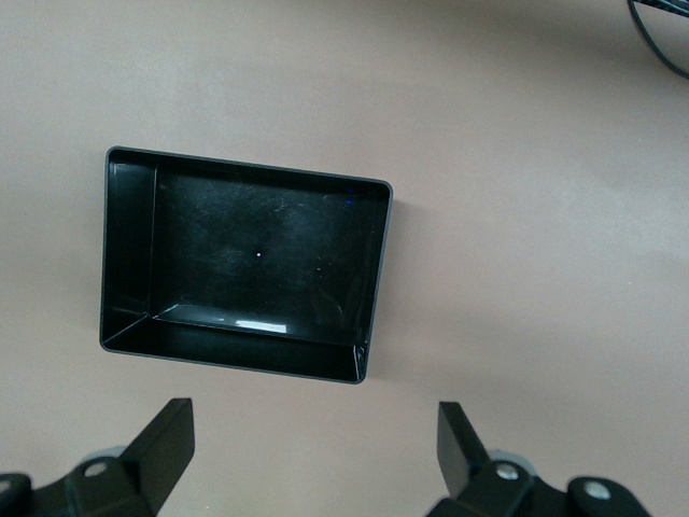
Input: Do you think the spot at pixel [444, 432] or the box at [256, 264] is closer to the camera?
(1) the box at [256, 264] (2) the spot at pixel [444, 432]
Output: 2
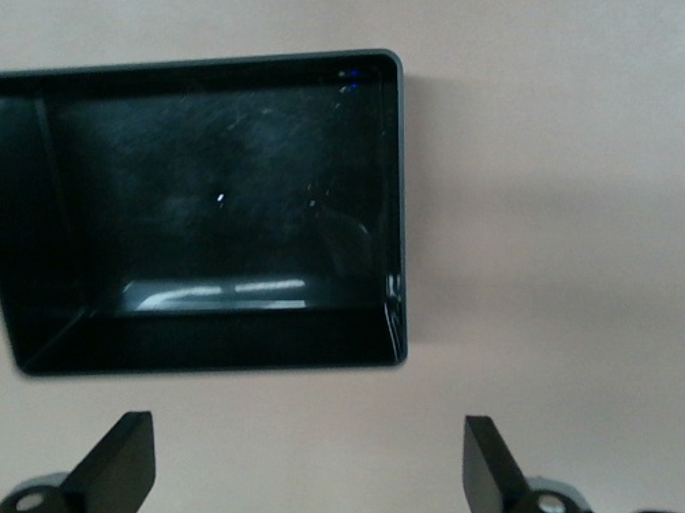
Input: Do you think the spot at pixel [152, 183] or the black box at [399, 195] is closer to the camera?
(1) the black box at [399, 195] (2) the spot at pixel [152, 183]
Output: 1
